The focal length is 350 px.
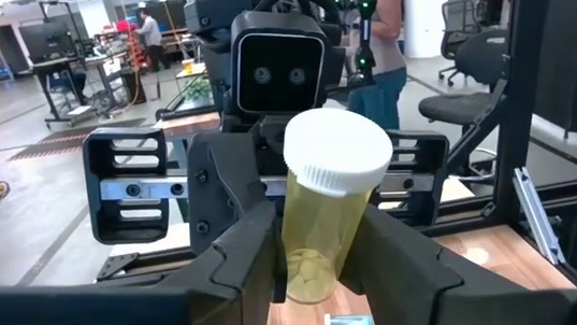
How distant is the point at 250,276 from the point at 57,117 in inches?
233.21

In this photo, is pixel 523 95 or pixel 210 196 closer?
pixel 210 196

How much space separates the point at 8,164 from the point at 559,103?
5.519 m

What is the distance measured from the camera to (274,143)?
181mm

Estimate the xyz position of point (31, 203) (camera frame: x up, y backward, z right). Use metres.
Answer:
(-0.355, -2.962, -2.201)

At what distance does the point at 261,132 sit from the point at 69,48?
593.6 cm

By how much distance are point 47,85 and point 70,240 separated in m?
3.658

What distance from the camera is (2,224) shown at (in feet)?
8.898

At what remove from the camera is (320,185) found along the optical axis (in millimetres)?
80

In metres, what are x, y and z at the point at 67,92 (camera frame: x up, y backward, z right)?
(1.059, -5.193, -3.332)

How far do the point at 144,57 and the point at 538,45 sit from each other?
19.345 feet

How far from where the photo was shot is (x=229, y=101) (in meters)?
0.181

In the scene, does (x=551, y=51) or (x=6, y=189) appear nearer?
(x=551, y=51)

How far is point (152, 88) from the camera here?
5.670m

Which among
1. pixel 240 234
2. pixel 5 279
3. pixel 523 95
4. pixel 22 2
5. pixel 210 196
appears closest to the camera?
pixel 240 234

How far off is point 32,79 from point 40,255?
4854 millimetres

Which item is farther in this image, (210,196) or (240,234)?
(210,196)

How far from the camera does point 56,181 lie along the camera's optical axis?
3355 millimetres

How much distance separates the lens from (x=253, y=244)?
0.075 m

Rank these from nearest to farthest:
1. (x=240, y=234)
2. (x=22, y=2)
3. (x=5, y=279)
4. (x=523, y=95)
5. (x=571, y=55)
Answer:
(x=240, y=234) < (x=523, y=95) < (x=5, y=279) < (x=571, y=55) < (x=22, y=2)

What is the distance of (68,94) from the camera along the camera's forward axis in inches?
206.26

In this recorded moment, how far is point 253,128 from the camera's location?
184mm

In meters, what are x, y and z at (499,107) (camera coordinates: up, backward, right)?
(0.083, -0.519, 0.317)
